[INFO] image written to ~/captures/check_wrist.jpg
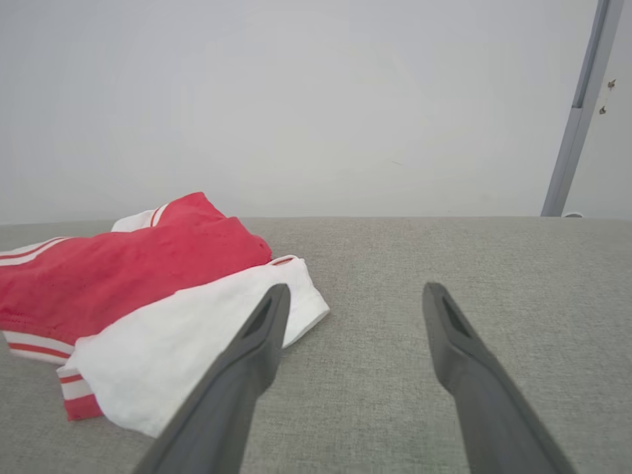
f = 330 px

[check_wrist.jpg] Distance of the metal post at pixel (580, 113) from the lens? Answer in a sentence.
I'd estimate 44.2 cm.
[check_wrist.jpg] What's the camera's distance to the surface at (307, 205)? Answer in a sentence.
It's roughly 55.4 cm from the lens.
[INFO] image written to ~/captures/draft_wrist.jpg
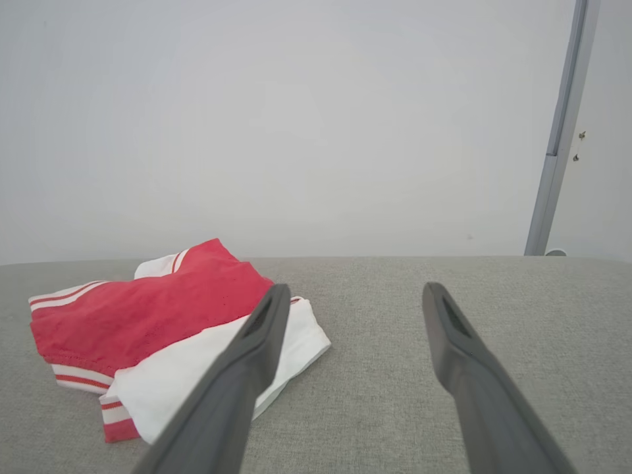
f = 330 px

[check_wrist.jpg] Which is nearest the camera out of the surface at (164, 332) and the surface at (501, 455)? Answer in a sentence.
The surface at (501, 455) is the nearer one.
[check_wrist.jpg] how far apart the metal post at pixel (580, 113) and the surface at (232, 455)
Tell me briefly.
About 60.5 cm apart.
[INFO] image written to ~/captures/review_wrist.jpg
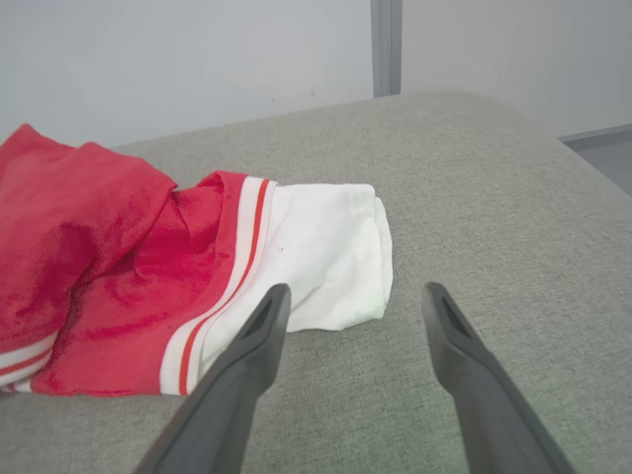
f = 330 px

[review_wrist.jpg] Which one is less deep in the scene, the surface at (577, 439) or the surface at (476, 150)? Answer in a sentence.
It's the surface at (577, 439).
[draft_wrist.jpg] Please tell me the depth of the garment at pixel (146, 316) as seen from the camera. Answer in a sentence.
The depth is 25.0 cm.
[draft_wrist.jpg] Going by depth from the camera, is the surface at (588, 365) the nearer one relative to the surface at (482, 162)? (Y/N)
Y.
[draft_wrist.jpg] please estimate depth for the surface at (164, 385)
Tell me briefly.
Around 21.6 cm.
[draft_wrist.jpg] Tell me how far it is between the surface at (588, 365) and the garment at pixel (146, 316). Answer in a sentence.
They're about 33.7 cm apart.
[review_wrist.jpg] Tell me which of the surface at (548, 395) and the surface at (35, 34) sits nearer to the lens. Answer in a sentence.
That's the surface at (548, 395).
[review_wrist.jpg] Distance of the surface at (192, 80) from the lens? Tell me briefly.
About 47.5 cm from the camera.
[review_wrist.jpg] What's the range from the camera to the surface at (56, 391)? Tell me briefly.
Approximately 16.2 cm.
